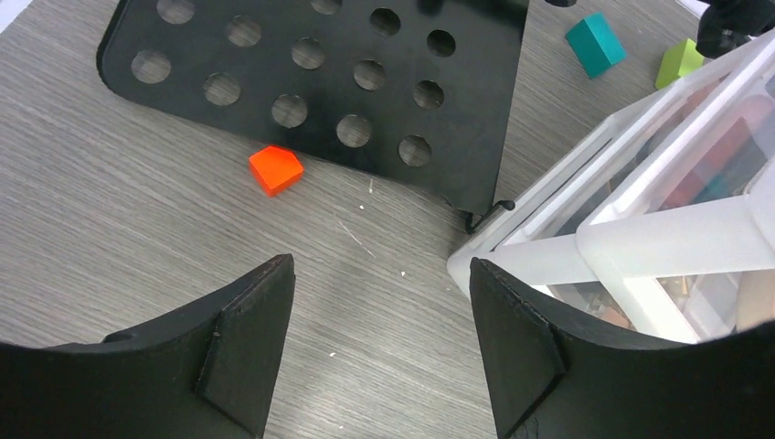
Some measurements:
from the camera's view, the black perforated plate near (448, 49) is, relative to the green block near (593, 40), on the left.
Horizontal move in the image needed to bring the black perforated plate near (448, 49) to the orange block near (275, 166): left.
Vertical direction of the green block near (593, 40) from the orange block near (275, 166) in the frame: up
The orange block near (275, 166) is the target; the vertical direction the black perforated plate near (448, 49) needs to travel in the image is down.
